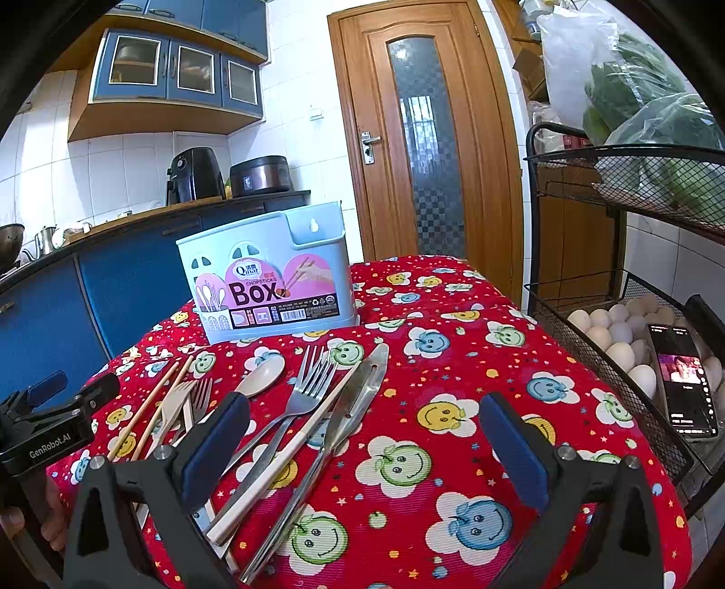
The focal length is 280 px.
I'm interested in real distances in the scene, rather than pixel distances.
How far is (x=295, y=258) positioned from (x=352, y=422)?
0.163 metres

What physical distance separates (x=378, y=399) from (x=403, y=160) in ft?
4.471

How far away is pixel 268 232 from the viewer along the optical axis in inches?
9.70

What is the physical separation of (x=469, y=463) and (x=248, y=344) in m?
0.232

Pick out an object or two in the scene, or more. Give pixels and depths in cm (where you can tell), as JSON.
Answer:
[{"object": "black wire rack", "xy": [635, 290]}, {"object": "steel knife", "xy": [362, 375], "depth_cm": 21.2}, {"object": "white-handled utensil", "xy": [276, 471], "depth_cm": 13.1}, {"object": "lit phone", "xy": [684, 381]}, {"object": "wooden door", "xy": [426, 136], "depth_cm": 115.8}]

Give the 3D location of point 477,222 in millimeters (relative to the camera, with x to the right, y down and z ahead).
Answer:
(575, -465, 1269)

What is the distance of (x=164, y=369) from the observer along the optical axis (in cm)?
24.6

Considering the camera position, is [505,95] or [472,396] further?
[505,95]

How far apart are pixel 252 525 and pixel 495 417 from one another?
0.416ft

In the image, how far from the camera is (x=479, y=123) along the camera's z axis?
3.416 feet

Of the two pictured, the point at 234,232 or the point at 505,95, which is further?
the point at 505,95

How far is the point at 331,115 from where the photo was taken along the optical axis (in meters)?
1.216

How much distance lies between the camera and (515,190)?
1133 mm

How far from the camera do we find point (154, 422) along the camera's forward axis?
0.562 ft

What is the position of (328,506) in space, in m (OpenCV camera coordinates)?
(-0.017, 0.095, 0.113)

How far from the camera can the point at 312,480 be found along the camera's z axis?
0.417 ft

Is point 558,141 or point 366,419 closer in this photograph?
point 366,419

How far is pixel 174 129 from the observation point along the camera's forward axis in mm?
951
